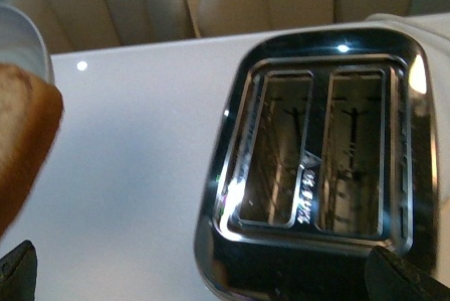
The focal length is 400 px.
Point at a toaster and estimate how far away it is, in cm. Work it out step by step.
Position in the image: (322, 173)
Edge pixels: (200, 212), (437, 212)
Span in pixels = 437 - 200 = 237 px
Real span ≈ 15.1 cm
Depth = focal length × real span / span in pixels = 400 × 15.1 / 237 = 25.5 cm
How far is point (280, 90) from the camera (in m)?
0.356
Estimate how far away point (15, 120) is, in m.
0.172
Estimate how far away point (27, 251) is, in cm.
9.3
